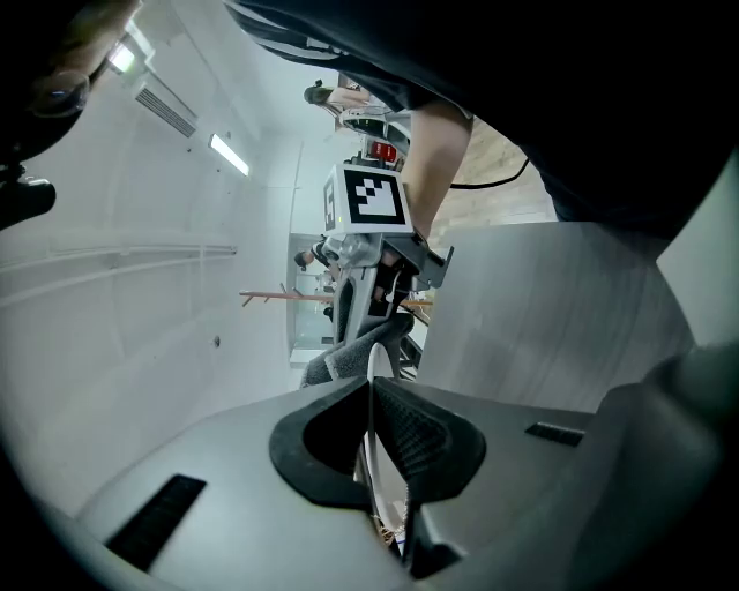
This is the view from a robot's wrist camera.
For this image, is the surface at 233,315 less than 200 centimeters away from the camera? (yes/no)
No.
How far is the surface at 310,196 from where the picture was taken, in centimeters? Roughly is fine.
362
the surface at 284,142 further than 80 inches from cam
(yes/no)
Yes.
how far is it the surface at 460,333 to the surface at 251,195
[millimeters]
4669
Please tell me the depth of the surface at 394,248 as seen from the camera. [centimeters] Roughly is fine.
15
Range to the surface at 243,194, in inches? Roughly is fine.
125
